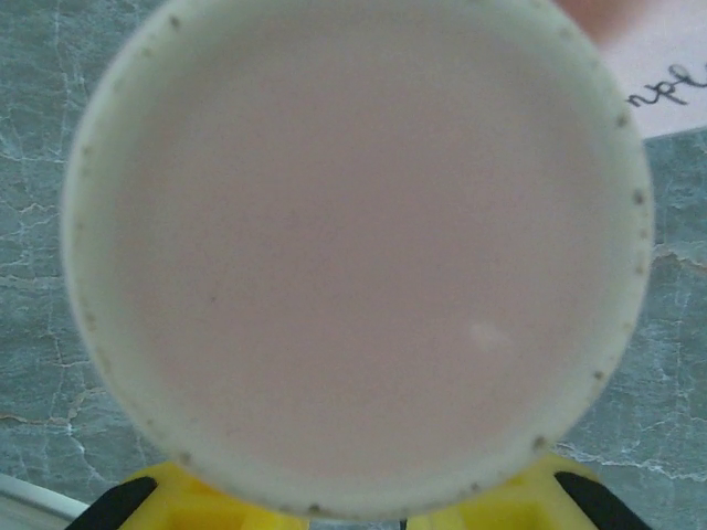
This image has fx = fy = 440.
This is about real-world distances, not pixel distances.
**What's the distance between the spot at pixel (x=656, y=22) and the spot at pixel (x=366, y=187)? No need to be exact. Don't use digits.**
Fourteen centimetres.

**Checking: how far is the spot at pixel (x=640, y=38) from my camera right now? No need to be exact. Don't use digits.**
Fourteen centimetres.

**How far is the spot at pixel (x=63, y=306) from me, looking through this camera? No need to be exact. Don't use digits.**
Fourteen centimetres.

